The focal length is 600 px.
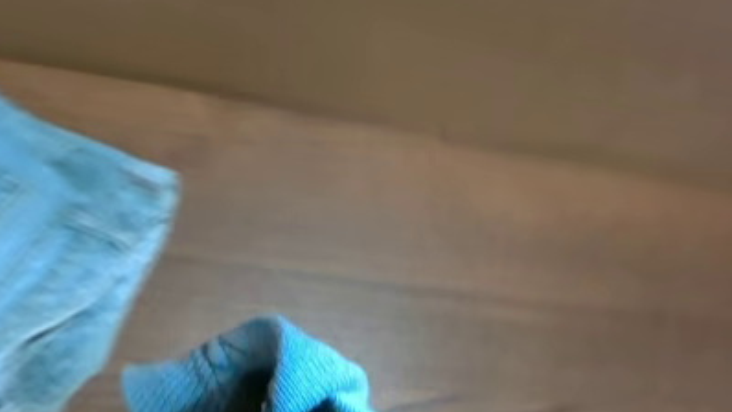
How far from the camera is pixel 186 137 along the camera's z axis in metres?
0.534

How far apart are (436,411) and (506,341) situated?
3.75 inches

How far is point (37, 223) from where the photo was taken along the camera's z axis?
389mm

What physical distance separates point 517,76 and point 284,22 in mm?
214

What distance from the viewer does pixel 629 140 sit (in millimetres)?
647

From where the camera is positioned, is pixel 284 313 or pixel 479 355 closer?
pixel 284 313

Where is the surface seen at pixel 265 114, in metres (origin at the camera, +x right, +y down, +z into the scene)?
(-0.098, -0.089, 0.572)

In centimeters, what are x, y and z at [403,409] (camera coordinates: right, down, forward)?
(2.9, 16.4, 49.6)

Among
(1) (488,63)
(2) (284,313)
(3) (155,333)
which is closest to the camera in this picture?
(3) (155,333)

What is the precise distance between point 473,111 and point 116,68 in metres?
0.343

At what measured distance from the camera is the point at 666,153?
2.198 feet

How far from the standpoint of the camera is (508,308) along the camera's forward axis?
1.866 feet

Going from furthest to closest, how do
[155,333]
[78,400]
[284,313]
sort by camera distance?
[284,313] → [155,333] → [78,400]

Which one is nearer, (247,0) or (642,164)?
(247,0)

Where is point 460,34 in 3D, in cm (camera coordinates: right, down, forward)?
(7.6, -14.1, 50.1)

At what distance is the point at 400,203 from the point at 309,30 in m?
0.185

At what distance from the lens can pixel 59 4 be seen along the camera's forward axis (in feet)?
1.512

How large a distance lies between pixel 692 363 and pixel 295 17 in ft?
1.598

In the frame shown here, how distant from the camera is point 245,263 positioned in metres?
0.502

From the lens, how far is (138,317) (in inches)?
17.84

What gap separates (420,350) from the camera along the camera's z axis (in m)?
0.523

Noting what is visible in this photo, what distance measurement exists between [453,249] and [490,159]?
0.383 ft

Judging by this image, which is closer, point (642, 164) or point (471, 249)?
point (471, 249)
